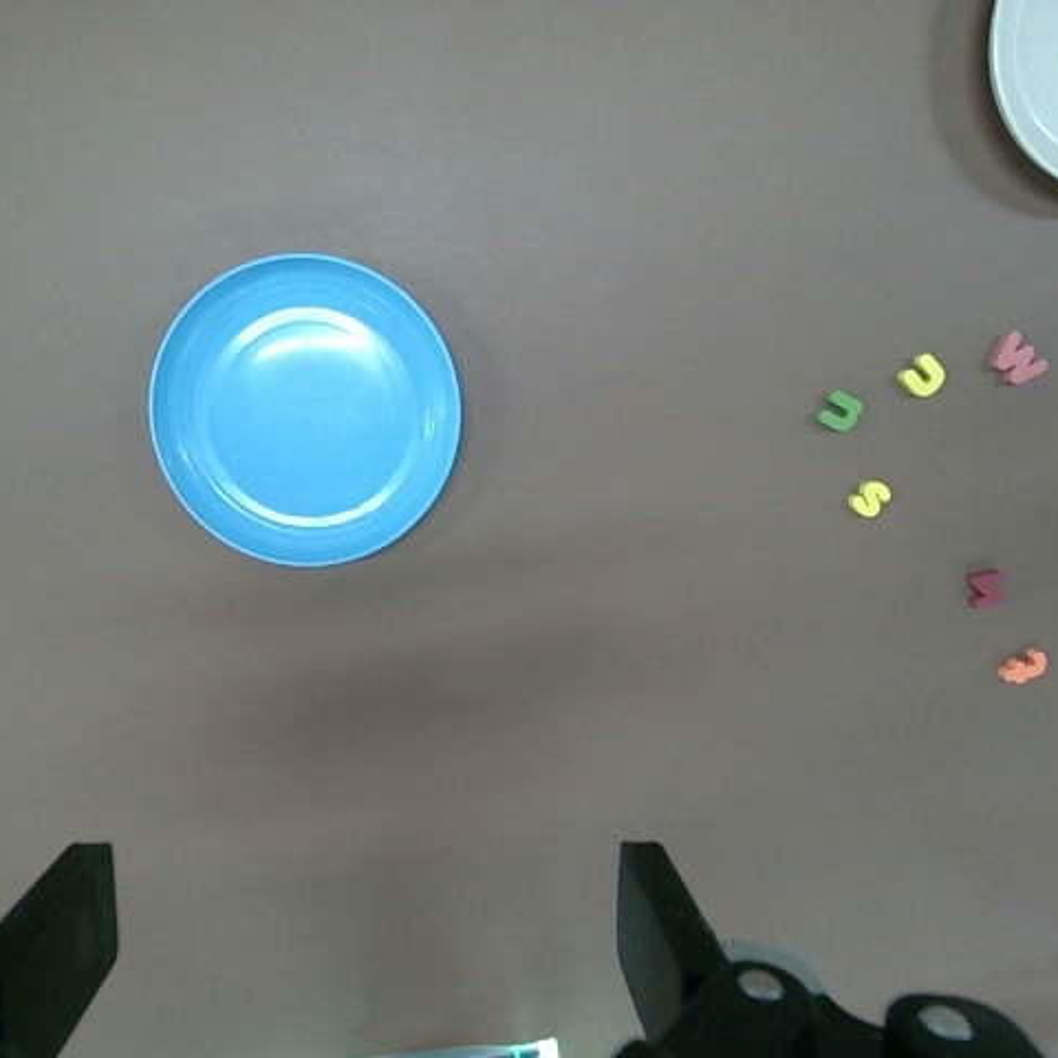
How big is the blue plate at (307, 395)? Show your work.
True span ≈ 19.8 cm
Opposite edges: (305, 254), (305, 565)
Span in the image = 565 - 254 = 311 px
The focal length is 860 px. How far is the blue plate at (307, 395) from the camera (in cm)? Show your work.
Distance from the camera = focal length × true span / span in the image = 860 × 19.8 / 311 = 54.8 cm
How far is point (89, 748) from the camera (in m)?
0.613
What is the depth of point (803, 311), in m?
0.558
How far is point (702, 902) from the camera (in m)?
0.646
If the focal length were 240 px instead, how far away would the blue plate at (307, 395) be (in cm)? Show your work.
Distance from the camera = focal length × true span / span in the image = 240 × 19.8 / 311 = 15.3 cm
